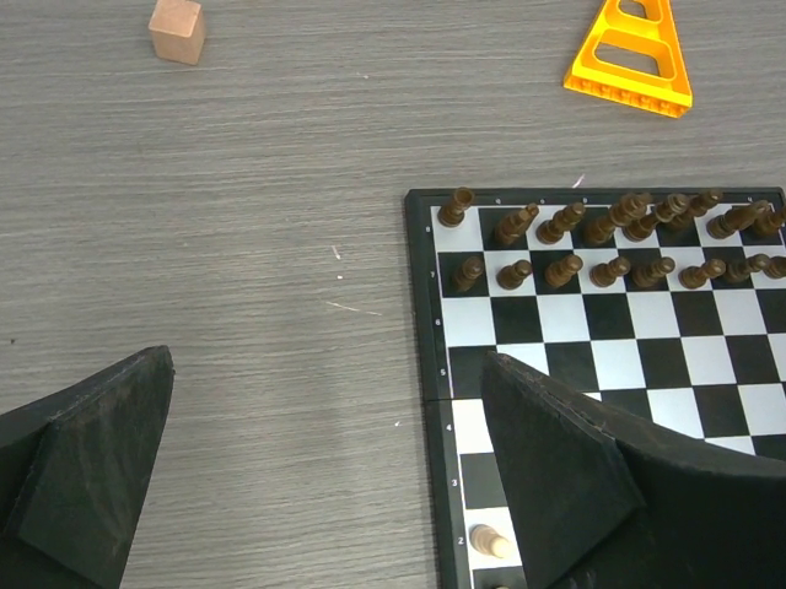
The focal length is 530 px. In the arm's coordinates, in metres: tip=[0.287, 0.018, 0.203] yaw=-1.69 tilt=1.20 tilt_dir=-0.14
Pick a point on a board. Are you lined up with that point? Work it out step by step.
Board: at (708, 356)
Where the gripper would land if it went straight down: (308, 423)
Error right in the picture ≈ 0.261 m
Error up in the picture ≈ 0.044 m
Picture right, in the arm's axes = (cos(yaw), sin(yaw)) = (cos(-1.69), sin(-1.69)) = (-0.119, -0.993)
Picture up, in the arm's axes = (-sin(yaw), cos(yaw)) = (0.993, -0.119)
Move = error right · picture right + error up · picture up = 0.261 · (-0.119, -0.993) + 0.044 · (0.993, -0.119) = (0.013, -0.264) m
Target = tip + move = (0.287, 0.018) + (0.013, -0.264) = (0.300, -0.246) m
Length of the move = √(0.013² + (-0.264)²) = 0.264 m
Lined up (within 0.02 m)? 0.264 ≥ 0.02, so no
